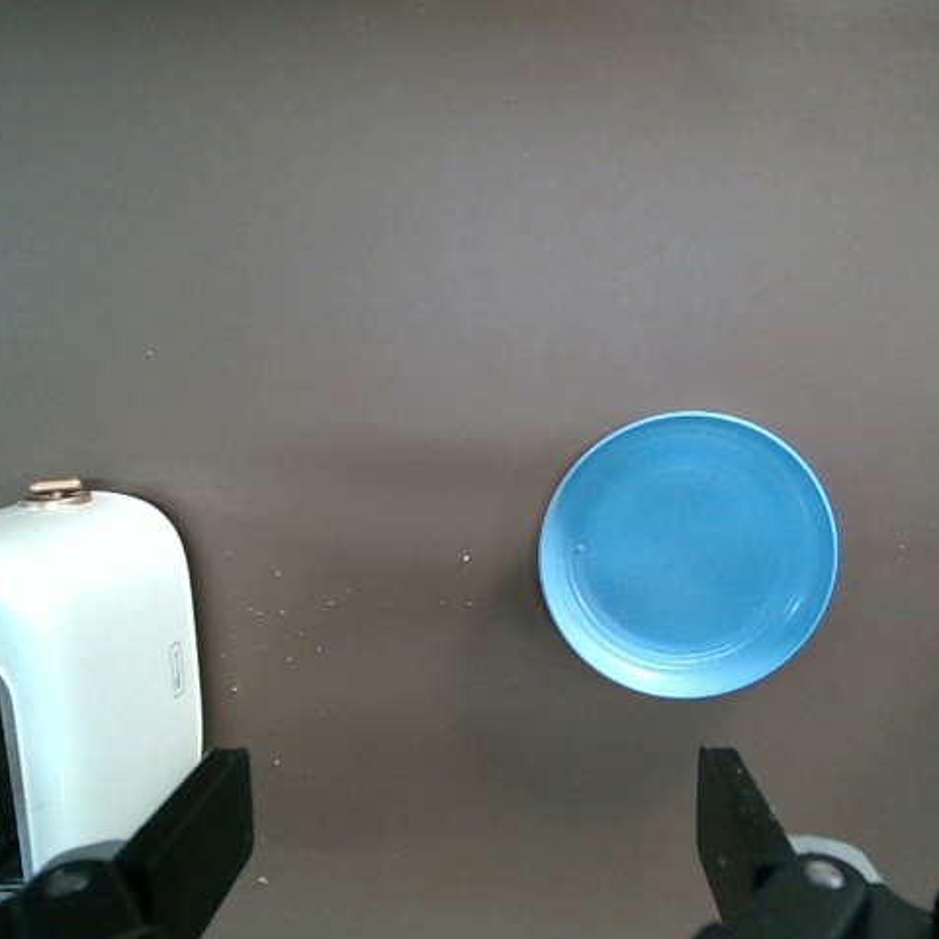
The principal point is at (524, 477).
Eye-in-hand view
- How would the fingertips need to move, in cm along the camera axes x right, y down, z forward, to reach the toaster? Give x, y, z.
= (-23.6, 4.2, 22.2)
